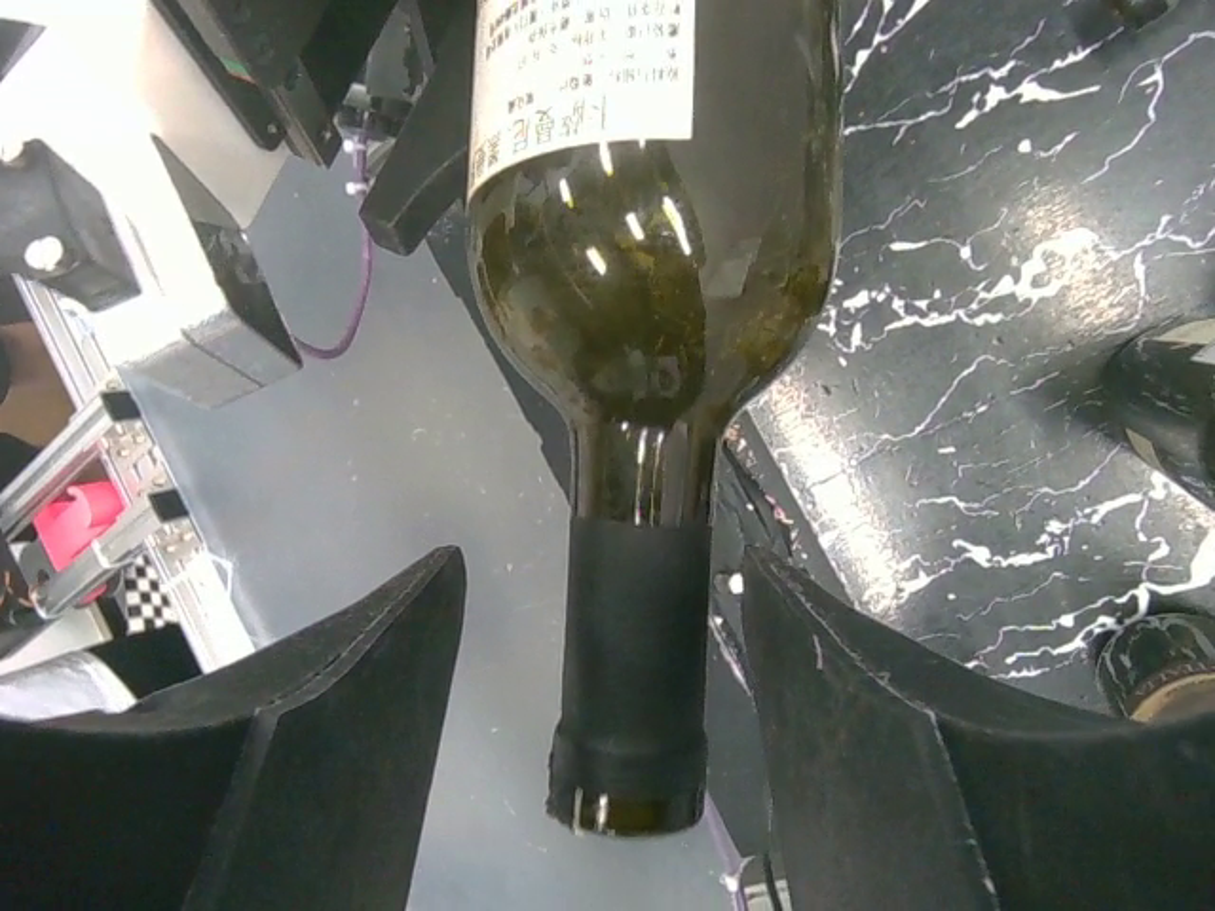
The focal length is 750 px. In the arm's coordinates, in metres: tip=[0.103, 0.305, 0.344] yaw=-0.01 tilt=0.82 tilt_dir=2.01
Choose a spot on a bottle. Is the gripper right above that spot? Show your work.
Bottle: pixel (655, 143)
Spot straight below the gripper: (601, 561)
Gap right in the picture: about 0.016 m
Gap up in the picture: about 0.075 m
Picture right, in the arm's axes = (cos(yaw), sin(yaw)) = (cos(-0.01), sin(-0.01)) = (1.000, -0.010)
Picture up, in the arm's axes = (-sin(yaw), cos(yaw)) = (0.010, 1.000)
Move = gap right * picture right + gap up * picture up = 0.016 * (1.000, -0.010) + 0.075 * (0.010, 1.000) = (0.017, 0.075) m
New position = tip + move = (0.103, 0.305) + (0.017, 0.075) = (0.120, 0.380) m
Distance to move = sqrt(0.017^2 + 0.075^2) = 0.077 m
Lined up (within 0.02 m)? 0.077 >= 0.02, so no
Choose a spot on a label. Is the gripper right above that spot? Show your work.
Label: pixel (572, 74)
Spot straight below the gripper: (601, 561)
Gap right in the picture: about 0.003 m
Gap up in the picture: about 0.086 m
Picture right, in the arm's axes = (cos(yaw), sin(yaw)) = (cos(-0.01), sin(-0.01)) = (1.000, -0.010)
Picture up, in the arm's axes = (-sin(yaw), cos(yaw)) = (0.010, 1.000)
Move = gap right * picture right + gap up * picture up = 0.003 * (1.000, -0.010) + 0.086 * (0.010, 1.000) = (0.004, 0.086) m
New position = tip + move = (0.103, 0.305) + (0.004, 0.086) = (0.107, 0.391) m
Distance to move = sqrt(0.004^2 + 0.086^2) = 0.086 m
Lined up (within 0.02 m)? 0.086 >= 0.02, so no
